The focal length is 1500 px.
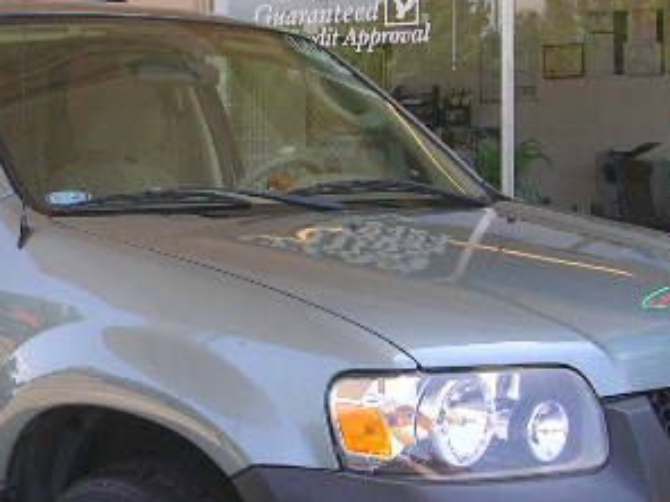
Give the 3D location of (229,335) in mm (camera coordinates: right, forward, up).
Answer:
(-211, 2987, -170)

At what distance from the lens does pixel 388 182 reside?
4288 millimetres

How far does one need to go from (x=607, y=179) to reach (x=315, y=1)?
2.02 m

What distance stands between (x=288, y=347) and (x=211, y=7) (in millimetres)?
6477

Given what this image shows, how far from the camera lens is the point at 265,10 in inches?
355

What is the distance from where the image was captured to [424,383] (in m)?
2.81

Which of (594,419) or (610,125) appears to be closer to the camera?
(594,419)

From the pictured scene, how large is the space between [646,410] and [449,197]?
144 cm

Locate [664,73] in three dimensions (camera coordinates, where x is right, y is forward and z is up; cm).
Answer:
(180, 838, 98)

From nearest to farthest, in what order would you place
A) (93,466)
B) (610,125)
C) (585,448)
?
(585,448) → (93,466) → (610,125)

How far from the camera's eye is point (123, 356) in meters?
3.14

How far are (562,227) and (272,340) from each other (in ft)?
4.25

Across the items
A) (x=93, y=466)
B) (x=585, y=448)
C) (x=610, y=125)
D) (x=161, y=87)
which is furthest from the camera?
(x=610, y=125)

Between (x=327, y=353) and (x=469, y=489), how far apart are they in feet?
1.21

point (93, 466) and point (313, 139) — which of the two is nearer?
point (93, 466)

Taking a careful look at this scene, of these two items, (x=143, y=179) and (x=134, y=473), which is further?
(x=143, y=179)

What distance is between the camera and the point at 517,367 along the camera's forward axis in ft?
9.41

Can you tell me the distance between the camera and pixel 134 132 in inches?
163

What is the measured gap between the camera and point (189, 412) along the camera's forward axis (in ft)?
9.78

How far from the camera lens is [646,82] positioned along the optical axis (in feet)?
27.9

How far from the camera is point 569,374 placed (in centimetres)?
289

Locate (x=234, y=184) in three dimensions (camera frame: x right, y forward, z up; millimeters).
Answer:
(-277, 4103, 183)

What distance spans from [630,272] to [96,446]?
1282mm
